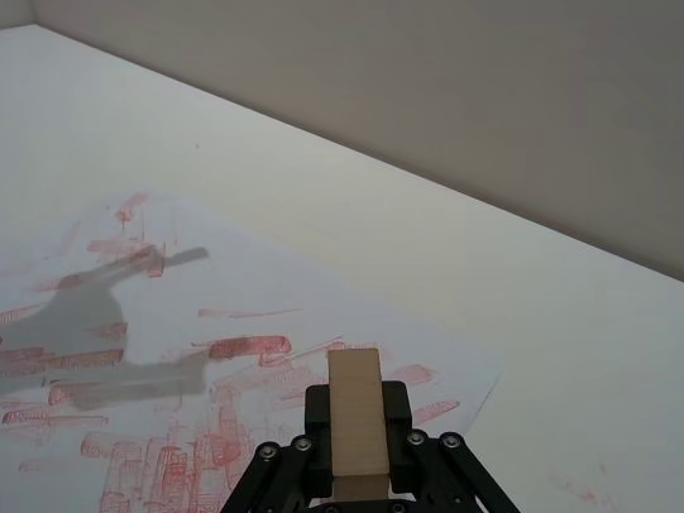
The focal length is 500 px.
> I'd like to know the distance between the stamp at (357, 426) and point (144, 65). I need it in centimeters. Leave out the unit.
56.0
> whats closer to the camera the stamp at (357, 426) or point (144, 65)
stamp at (357, 426)
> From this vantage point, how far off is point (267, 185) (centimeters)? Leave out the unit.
39.1
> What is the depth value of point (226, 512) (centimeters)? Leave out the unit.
11.7
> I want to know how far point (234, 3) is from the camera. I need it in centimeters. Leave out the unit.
45.4
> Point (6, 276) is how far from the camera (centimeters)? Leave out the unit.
29.4
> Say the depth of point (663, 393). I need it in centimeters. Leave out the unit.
25.7
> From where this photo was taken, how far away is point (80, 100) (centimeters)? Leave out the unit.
49.6
